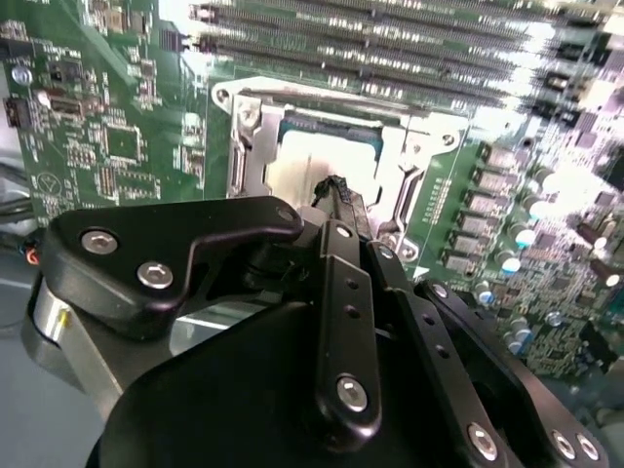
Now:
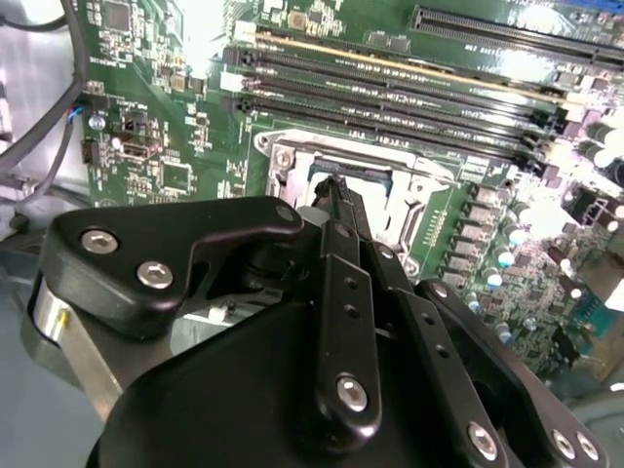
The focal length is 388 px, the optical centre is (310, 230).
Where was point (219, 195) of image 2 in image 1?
[176, 164]
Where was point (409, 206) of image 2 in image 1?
[405, 173]
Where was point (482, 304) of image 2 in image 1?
[495, 295]
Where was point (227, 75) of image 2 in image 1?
[170, 4]
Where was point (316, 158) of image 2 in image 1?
[287, 113]
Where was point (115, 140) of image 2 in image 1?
[42, 95]
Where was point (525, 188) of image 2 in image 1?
[549, 148]
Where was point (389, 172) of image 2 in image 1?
[379, 129]
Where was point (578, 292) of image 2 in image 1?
[616, 280]
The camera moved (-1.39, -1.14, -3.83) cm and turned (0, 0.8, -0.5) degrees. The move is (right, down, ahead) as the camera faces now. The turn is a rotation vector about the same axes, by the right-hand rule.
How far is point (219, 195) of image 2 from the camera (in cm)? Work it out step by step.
Same point in image 1: (176, 164)
Lens distortion: small
Without the rotation = (176, 164) rotated by (0, -0.8, 0.5) degrees = (170, 162)
Disparity in x = 170 − 219 = -49 px
Pixels from centre = 170 − 310 = -140 px
Depth = (focal length × move right − pixels from centre × move ahead) ÷ disparity = (388 × (-1.39) − (-140) × (-3.83)) ÷ (-49) = (-539.32 − 536.2) ÷ (-49) = -1075.52 ÷ (-49) = 21.9 cm
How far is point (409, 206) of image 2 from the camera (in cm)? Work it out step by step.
Same point in image 1: (405, 173)
Lens distortion: small
Without the rotation = (405, 173) rotated by (0, -0.8, 0.5) degrees = (400, 174)
Disparity in y = 174 − 206 = -32 px
Pixels from centre = 174 − 230 = -56 px
Depth = (focal length × move down − pixels from centre × move ahead) ÷ disparity = (388 × (-1.14) − (-56) × (-3.83)) ÷ (-32) = (-442.32 − 214.48) ÷ (-32) = -656.8 ÷ (-32) = 20.5 cm
